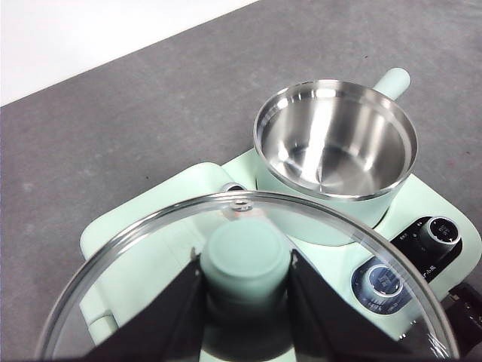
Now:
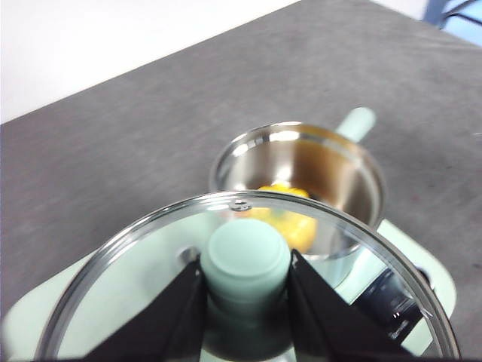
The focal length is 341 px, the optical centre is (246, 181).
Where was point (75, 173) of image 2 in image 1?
[127, 127]
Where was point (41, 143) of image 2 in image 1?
[96, 100]
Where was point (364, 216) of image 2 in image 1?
[399, 167]
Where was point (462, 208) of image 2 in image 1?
out of view
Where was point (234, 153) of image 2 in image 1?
[279, 106]
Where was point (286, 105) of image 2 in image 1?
[325, 70]
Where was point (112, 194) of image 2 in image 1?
[161, 147]
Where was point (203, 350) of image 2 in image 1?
moved
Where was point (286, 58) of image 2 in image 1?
[327, 24]
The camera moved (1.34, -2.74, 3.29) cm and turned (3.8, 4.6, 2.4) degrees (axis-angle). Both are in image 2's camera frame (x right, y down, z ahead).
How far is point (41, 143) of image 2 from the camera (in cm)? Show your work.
In image 1: (96, 100)
Lens distortion: small
Without the rotation = (96, 100) rotated by (-3.8, -4.6, -2.4) degrees = (61, 128)
Parallax in x = 61 - 41 = 20 px
Pixels from centre = 61 - 246 = -185 px
Depth = (focal length × move right - pixels from centre × move ahead) / parallax = (341 × 1.34 - (-185) × 3.29) / 20 = (456.94 - (-608.65)) / 20 = 1065.59 / 20 = 53.3 cm
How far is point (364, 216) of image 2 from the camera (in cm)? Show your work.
In image 1: (399, 167)
Lens distortion: small
Without the rotation = (399, 167) rotated by (-3.8, -4.6, -2.4) degrees = (367, 184)
Parallax in y = 184 - 216 = -32 px
Pixels from centre = 184 - 181 = 3 px
Depth = (focal length × move down - pixels from centre × move ahead) / parallax = (341 × (-2.74) - 3 × 3.29) / (-32) = (-934.34 - 9.87) / (-32) = -944.21 / (-32) = 29.5 cm
